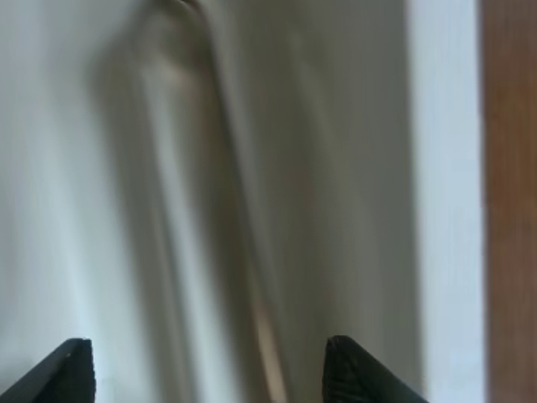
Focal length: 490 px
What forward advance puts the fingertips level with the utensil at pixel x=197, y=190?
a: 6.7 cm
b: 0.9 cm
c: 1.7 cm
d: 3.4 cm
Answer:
a: 6.7 cm
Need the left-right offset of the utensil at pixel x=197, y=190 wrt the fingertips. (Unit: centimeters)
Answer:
0.4 cm left
